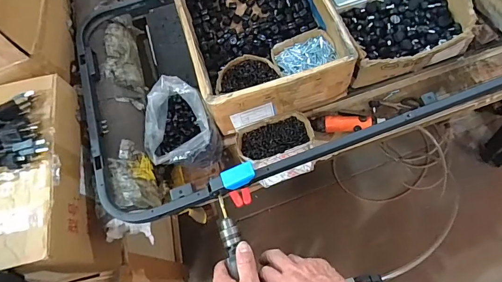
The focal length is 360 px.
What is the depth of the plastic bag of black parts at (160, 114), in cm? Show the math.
Edge pixels: (178, 77), (178, 164)
Physical size ~ 20.1 cm
Apparent size = 164 - 77 = 87 px
Depth = focal length * physical size / apparent size = 360 * 20.1 / 87 = 83.2 cm
